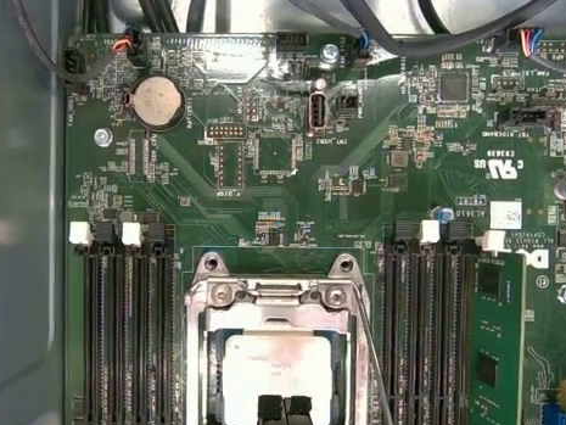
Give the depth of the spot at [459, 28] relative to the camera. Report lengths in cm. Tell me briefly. Approximately 21.8 centimeters.
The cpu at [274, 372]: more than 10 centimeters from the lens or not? yep
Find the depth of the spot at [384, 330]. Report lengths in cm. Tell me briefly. That's 20.0 centimeters.
